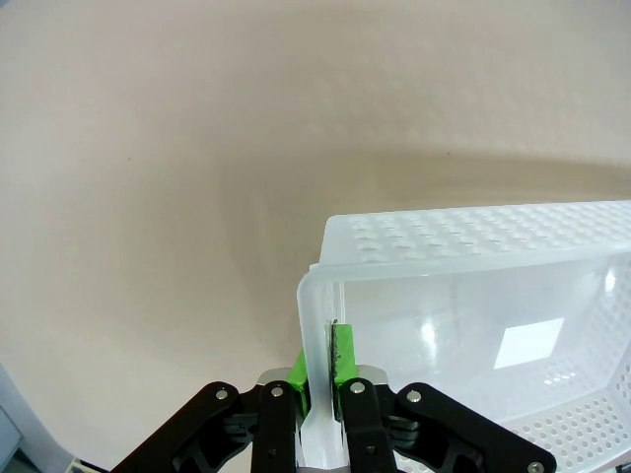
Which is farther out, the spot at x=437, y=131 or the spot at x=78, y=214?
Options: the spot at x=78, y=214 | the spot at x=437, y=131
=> the spot at x=78, y=214
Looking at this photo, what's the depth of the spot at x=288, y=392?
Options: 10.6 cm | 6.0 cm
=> 10.6 cm
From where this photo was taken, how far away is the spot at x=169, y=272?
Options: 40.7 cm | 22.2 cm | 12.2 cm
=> 22.2 cm
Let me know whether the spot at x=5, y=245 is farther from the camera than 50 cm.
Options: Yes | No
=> No
